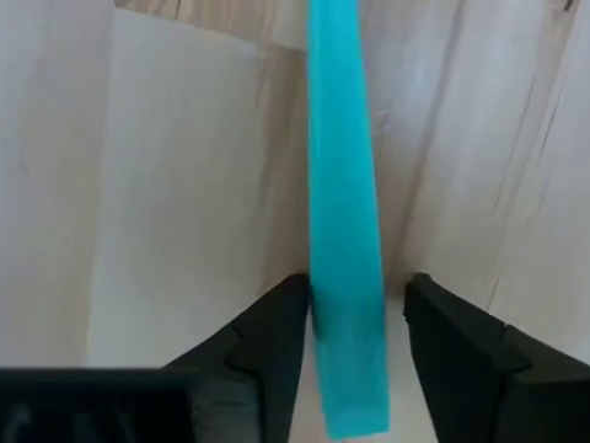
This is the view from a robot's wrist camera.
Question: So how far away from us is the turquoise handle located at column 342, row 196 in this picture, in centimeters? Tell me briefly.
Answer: Maybe 8.6 cm.

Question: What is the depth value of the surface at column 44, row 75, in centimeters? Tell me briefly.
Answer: 8.7 cm, roughly.

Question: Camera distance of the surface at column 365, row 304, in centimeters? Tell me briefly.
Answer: It's about 9.0 cm away.

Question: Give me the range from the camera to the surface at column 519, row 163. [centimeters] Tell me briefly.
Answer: 9.5 cm, roughly.

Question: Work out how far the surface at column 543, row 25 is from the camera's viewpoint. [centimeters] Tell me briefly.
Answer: Maybe 8.7 cm.

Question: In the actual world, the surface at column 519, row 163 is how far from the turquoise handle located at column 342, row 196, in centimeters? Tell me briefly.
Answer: approx 4.7 cm

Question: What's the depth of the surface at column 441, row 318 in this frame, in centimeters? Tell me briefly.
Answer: I'd estimate 7.7 cm.

